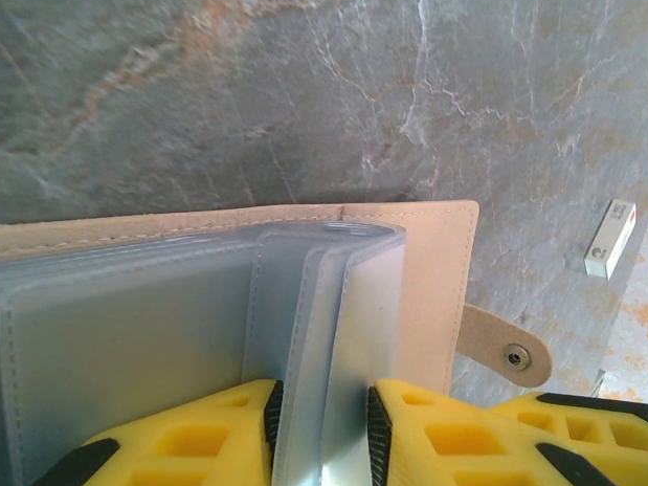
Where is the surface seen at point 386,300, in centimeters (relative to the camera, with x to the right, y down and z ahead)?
(1.4, 1.3, 9.3)

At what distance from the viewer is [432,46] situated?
0.12 m

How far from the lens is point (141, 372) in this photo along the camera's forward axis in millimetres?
71

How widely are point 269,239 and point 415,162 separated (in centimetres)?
6.2

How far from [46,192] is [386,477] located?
0.08 metres

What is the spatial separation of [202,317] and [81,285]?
22mm

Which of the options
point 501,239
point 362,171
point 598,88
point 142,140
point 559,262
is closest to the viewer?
point 142,140

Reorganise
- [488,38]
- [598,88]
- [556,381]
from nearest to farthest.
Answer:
1. [488,38]
2. [598,88]
3. [556,381]

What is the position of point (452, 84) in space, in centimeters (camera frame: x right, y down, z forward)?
(4.0, -4.9, 12.8)

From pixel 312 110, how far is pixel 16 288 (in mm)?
65

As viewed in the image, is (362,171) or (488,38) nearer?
(362,171)

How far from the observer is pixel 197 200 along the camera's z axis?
0.08 m

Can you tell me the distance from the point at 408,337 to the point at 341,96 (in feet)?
0.25

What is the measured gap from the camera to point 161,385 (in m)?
0.07

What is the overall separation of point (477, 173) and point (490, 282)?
0.06 m

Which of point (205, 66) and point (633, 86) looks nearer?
point (205, 66)

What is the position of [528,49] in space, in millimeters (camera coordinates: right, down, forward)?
(77, -73, 155)

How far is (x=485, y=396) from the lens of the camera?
0.24 meters

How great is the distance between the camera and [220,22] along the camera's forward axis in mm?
73

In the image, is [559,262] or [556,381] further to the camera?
[556,381]

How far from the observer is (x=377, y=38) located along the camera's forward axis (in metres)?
0.10

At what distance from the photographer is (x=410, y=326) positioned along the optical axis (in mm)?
131

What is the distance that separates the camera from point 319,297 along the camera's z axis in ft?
0.25
